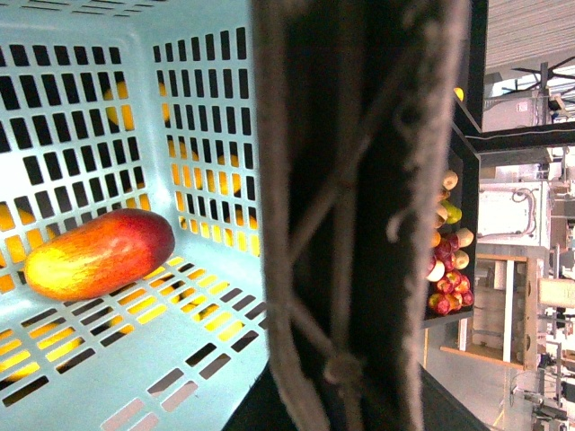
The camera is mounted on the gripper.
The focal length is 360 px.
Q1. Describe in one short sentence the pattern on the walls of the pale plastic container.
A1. The walls have rows of narrow, rounded slots cut through them.

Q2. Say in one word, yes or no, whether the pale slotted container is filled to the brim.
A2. No

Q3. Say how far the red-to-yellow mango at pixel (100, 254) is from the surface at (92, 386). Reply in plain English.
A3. In the real scene, the red-to-yellow mango at pixel (100, 254) and the surface at (92, 386) are separated by 0.087 m, point to point.

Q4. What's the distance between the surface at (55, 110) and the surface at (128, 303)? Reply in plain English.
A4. The surface at (128, 303) lies at a distance from the surface at (55, 110) of about 0.154 m.

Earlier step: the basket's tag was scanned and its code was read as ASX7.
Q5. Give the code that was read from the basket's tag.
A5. The code was ASX7.

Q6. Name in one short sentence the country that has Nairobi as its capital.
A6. Nairobi is the capital of Kenya.

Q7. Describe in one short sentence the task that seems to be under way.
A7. The gripper seems to be picking or placing produce using a pale plastic basket.

